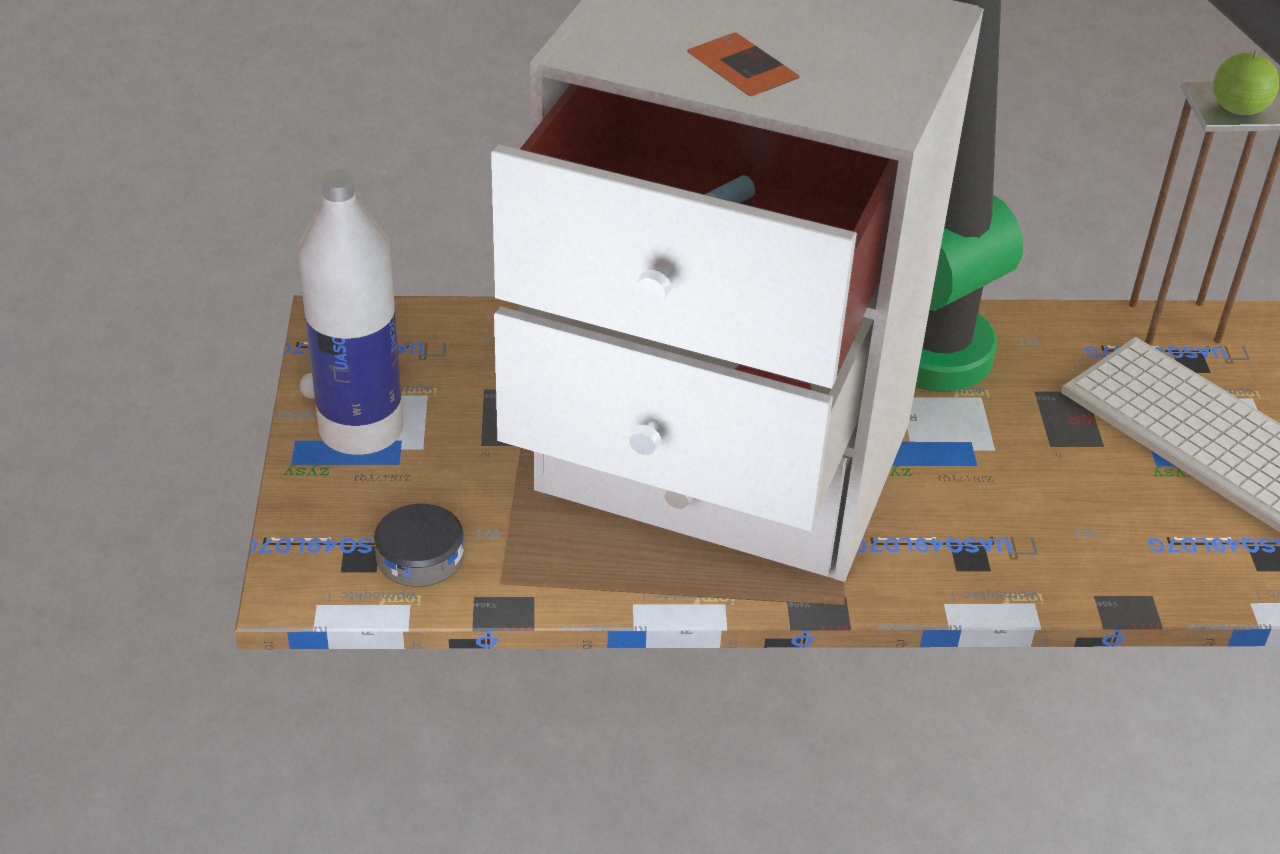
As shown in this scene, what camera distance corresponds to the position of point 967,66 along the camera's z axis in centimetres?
158.2

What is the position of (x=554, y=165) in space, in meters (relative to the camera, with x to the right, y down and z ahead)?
(-0.066, -0.203, 1.404)

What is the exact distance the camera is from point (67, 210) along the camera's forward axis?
339.9cm

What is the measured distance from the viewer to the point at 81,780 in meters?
2.447

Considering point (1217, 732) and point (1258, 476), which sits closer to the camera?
point (1258, 476)

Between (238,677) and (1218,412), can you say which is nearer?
(1218,412)

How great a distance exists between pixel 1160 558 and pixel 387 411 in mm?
786

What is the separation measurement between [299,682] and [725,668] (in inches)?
24.15

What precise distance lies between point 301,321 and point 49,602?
91.6cm

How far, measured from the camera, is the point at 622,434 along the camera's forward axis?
1559 mm

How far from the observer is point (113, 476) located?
287.9 centimetres

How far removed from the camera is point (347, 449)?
72.89 inches

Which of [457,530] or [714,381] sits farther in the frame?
[457,530]

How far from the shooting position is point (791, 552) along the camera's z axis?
172.9 centimetres

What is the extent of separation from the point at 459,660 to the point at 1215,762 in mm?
1081

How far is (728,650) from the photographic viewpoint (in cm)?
265.4

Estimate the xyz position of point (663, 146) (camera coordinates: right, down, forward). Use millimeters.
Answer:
(22, -258, 1662)
